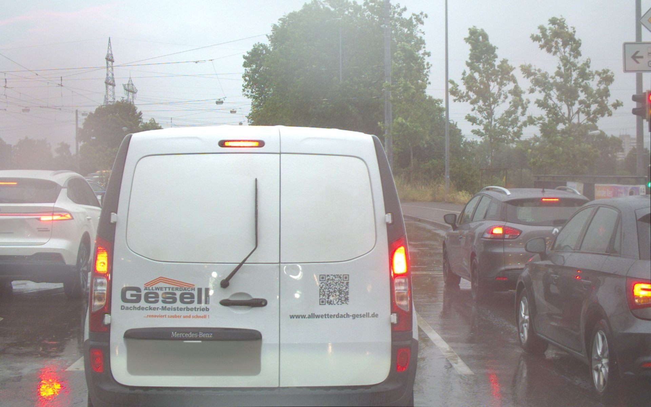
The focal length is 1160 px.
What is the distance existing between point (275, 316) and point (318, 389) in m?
0.42

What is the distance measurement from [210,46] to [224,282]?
1165mm

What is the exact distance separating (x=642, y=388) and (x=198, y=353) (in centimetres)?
317

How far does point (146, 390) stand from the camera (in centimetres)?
576

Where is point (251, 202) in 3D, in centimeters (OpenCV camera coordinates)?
(-36, 2, 579)

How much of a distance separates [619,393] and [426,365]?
221 cm

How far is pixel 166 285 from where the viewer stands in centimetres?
578

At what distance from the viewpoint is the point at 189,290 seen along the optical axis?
5762 mm

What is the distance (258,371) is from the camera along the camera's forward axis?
573 cm

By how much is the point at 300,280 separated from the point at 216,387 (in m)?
0.67

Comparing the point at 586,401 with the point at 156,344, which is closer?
the point at 156,344

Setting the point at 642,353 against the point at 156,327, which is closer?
the point at 156,327

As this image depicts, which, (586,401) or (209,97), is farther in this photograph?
(586,401)

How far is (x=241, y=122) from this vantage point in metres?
5.76

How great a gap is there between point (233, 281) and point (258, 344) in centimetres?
33

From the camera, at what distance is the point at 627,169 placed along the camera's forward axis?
76.5 ft

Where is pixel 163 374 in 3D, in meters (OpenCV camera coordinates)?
(-0.79, 0.86, 5.74)

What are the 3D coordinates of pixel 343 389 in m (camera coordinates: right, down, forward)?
(0.10, 0.94, 5.77)

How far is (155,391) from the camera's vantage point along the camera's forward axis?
18.8 feet

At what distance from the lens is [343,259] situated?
19.0ft

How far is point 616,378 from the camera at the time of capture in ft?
24.0
